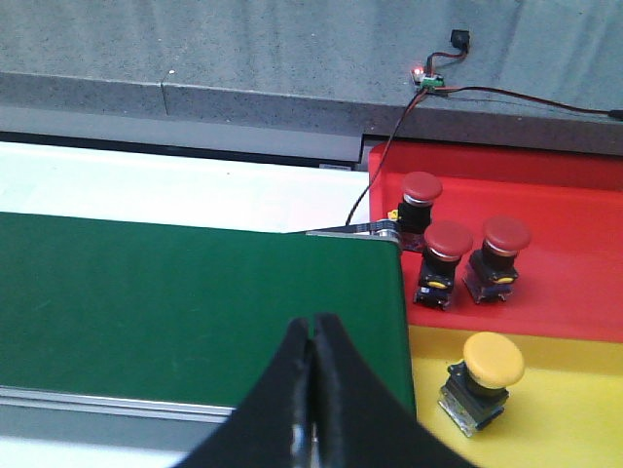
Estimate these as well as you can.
* **extra depth of pixel (206, 109) over pixel (311, 372):** 43.6 centimetres
* **extra depth of pixel (523, 42) over pixel (399, 363):** 32.5 centimetres
* **extra depth of pixel (423, 101) over pixel (85, 388):** 21.8 centimetres
* **pixel (200, 205) z distance from camera:** 51.6 centimetres
* **est. distance pixel (200, 205) to pixel (423, 101):** 26.2 centimetres
